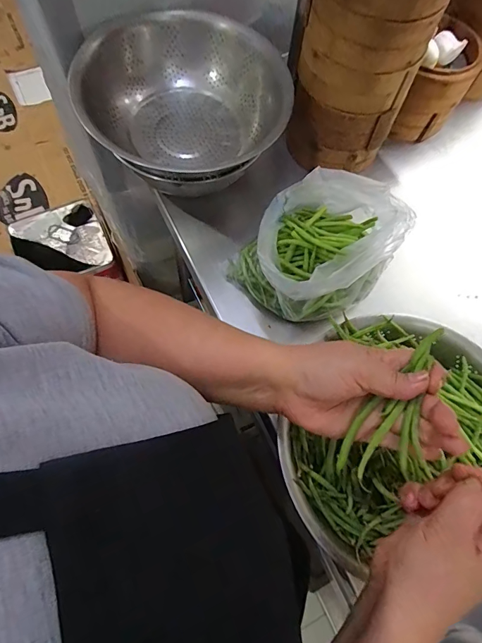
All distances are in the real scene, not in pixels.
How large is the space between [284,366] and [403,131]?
1.642 feet

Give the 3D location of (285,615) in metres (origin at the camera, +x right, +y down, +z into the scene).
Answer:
(0.037, 0.249, 0.336)

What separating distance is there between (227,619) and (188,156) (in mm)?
517

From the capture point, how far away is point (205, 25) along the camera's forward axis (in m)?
0.52

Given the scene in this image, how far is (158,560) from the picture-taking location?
366 millimetres

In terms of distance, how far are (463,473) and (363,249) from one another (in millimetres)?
227

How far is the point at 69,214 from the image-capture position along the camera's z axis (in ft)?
3.69

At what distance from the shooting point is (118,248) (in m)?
0.94

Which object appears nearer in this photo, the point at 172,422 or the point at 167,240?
the point at 172,422

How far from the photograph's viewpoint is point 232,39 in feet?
1.64

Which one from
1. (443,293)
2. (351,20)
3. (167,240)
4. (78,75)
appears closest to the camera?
(351,20)

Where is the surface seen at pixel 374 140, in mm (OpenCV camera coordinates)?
(184, -250, 548)

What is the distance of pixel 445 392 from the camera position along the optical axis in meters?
0.42

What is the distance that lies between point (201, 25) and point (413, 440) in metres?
0.56

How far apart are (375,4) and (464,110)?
0.39 m

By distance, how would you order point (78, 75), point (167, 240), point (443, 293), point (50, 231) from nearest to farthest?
point (78, 75), point (443, 293), point (167, 240), point (50, 231)

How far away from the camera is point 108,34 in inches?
19.41

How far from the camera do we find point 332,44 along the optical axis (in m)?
0.44

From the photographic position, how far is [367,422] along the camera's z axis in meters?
0.31

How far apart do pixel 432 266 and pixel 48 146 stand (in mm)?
1689

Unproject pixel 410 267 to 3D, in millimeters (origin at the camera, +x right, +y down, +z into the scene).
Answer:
(234, -74, 547)

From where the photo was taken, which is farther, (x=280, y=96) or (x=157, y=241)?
(x=157, y=241)
